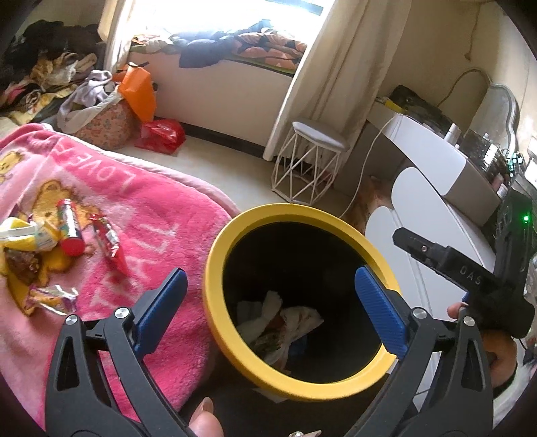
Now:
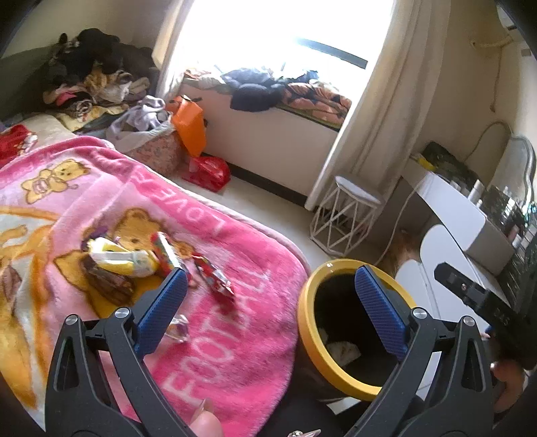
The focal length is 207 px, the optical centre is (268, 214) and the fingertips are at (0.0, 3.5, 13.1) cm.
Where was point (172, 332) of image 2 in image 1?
[59, 307]
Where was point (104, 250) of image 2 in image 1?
[10, 228]
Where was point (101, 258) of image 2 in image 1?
[5, 236]
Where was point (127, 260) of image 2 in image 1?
[29, 234]
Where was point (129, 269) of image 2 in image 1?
[30, 244]
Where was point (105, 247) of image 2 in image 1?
[13, 225]
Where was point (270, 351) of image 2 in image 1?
[169, 329]
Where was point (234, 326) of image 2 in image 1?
[125, 297]
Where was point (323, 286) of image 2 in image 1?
[246, 239]
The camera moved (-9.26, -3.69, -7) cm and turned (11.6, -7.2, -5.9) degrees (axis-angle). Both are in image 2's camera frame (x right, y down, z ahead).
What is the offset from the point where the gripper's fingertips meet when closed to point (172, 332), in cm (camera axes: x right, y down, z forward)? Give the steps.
Match in image 1: (59, 307)
Lens distortion: too large to triangulate
Depth: about 17.8 cm
Right of the camera: about -10.3 cm
Down from the camera: about 12.7 cm
Offset = (right, down, depth) - fingertips = (-10.3, 12.7, 17.8) - (0.0, 3.5, 13.1) = (-10.3, 9.2, 4.7) cm
Is that point where the fingertips would close? no
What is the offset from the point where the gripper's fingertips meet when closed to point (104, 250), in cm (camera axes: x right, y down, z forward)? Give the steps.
Match in image 1: (10, 228)
Lens distortion: too large to triangulate
Depth: about 19.5 cm
Right of the camera: about -20.5 cm
Down from the camera: about 4.5 cm
Offset = (right, down, depth) - fingertips = (-20.5, 4.5, 19.5) - (0.0, 3.5, 13.1) = (-20.5, 1.0, 6.4) cm
Is that point where the fingertips would close? no
